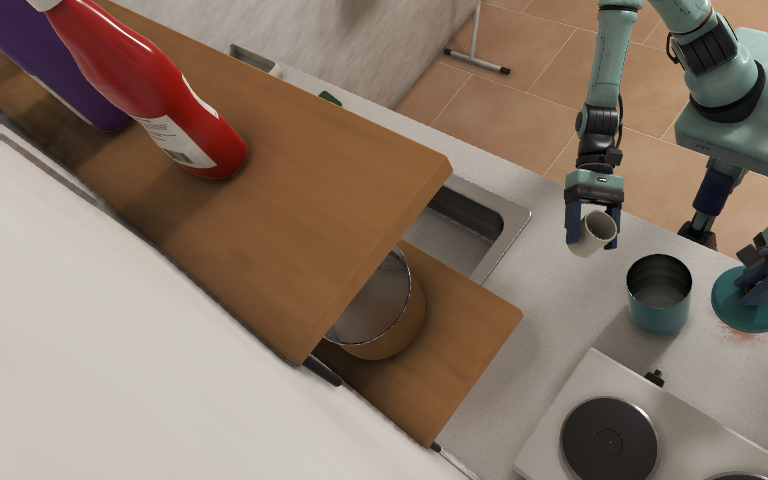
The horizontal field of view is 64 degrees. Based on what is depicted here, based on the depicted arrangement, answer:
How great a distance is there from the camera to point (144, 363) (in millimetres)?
160

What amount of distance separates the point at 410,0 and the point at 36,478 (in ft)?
9.51

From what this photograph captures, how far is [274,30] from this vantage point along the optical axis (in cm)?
230.8

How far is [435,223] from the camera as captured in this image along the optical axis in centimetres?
167.1

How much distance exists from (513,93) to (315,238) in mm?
2437

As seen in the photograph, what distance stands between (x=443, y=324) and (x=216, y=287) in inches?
13.57

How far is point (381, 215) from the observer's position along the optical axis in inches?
18.82

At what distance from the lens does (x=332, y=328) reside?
810mm

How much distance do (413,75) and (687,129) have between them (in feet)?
5.74

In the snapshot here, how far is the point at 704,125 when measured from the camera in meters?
1.41

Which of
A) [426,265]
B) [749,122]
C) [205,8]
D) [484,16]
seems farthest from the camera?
[484,16]

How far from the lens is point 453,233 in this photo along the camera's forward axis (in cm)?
163.5

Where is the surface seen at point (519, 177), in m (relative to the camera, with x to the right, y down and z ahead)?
(0.318, -0.147, 1.440)

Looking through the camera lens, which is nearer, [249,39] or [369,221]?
[369,221]

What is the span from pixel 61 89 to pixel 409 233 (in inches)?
45.56

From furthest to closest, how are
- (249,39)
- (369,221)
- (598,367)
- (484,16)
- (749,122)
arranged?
(484,16)
(249,39)
(749,122)
(598,367)
(369,221)

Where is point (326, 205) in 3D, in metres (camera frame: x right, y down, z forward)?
(-0.047, -0.028, 0.504)

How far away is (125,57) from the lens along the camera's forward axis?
449 mm

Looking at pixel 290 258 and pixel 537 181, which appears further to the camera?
pixel 537 181

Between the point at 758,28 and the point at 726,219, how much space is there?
88.9 cm

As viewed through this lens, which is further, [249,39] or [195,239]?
[249,39]

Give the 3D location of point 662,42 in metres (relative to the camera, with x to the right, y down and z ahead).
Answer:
(1.175, -0.833, 2.585)

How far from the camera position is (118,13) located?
2.595 ft
